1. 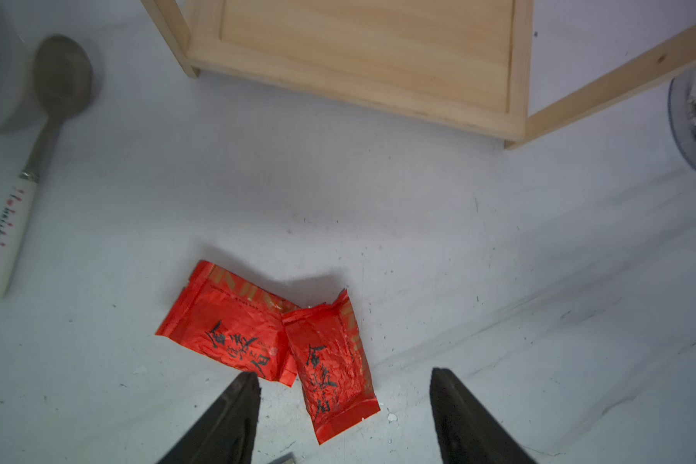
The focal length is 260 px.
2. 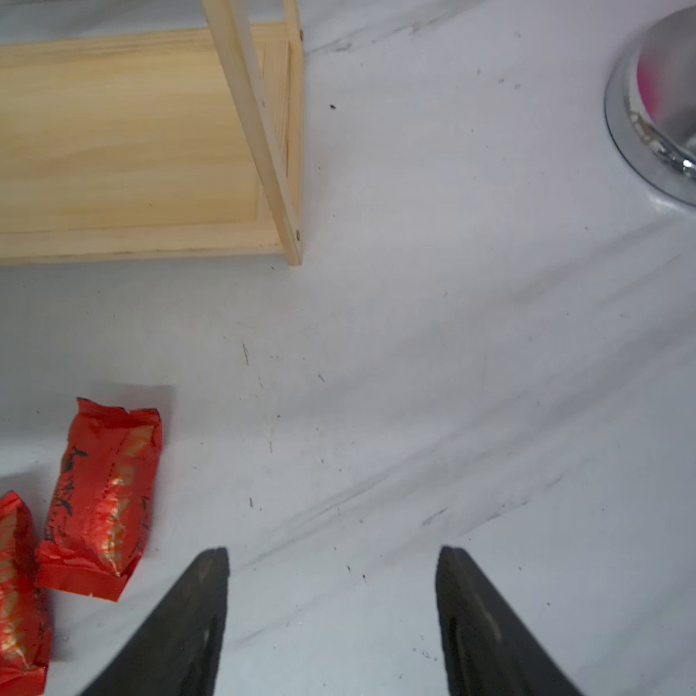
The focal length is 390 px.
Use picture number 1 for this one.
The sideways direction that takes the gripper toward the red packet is left.
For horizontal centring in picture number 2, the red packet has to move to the right.
